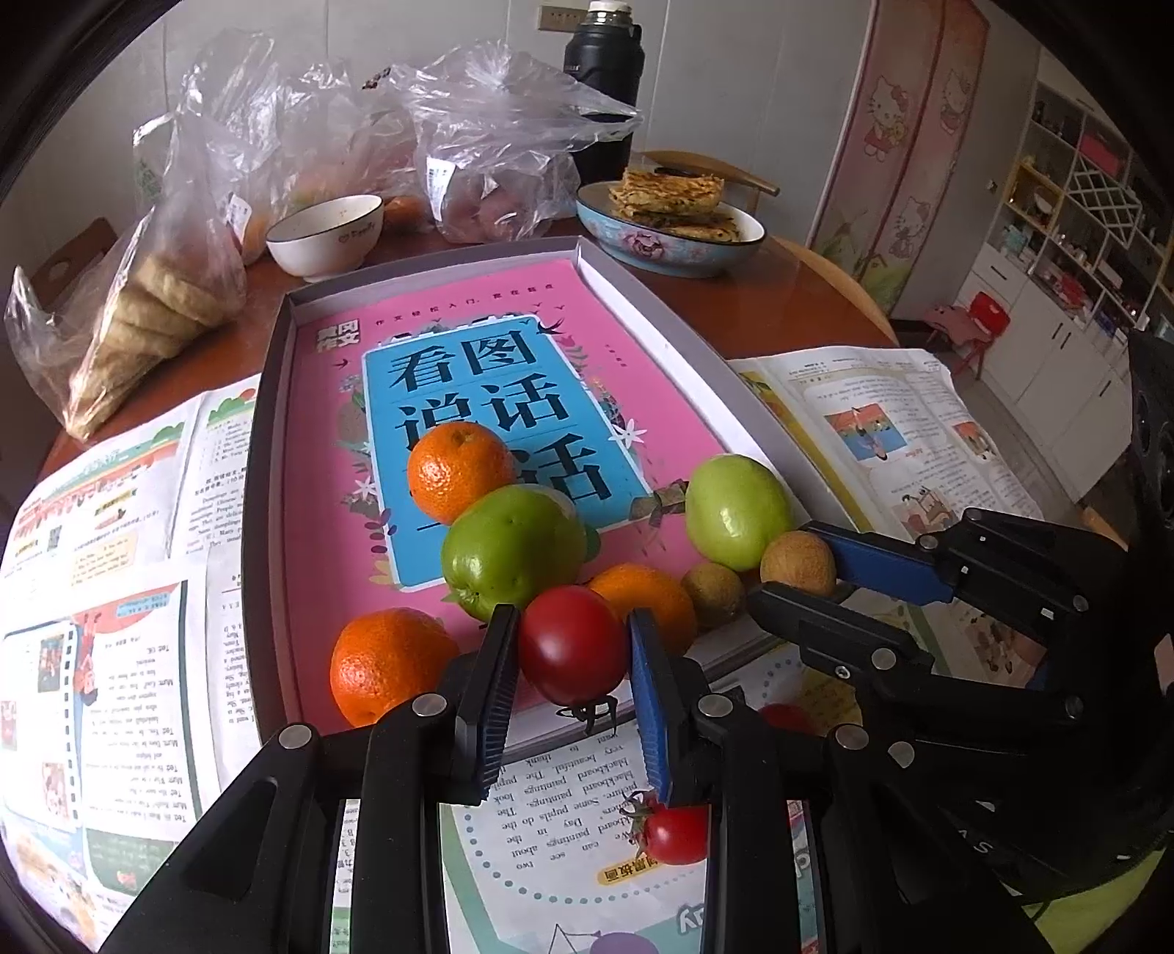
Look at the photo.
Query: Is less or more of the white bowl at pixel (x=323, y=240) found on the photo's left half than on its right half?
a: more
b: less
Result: a
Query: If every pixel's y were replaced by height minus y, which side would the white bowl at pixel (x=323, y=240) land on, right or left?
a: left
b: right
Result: a
